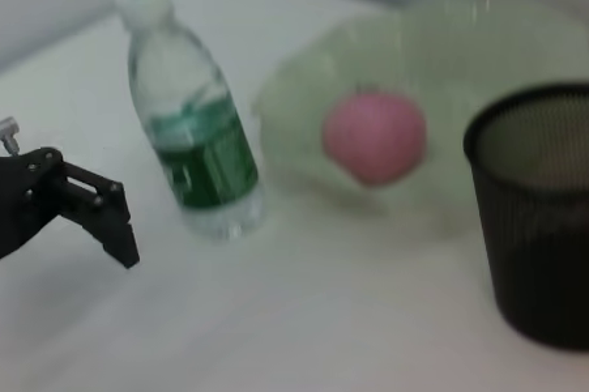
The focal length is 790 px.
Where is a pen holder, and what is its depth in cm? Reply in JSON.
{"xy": [546, 207], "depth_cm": 33.0}
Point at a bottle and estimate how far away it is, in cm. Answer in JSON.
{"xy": [193, 130], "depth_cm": 47.9}
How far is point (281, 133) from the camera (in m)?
0.531
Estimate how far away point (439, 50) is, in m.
0.580
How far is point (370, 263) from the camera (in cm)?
46.6
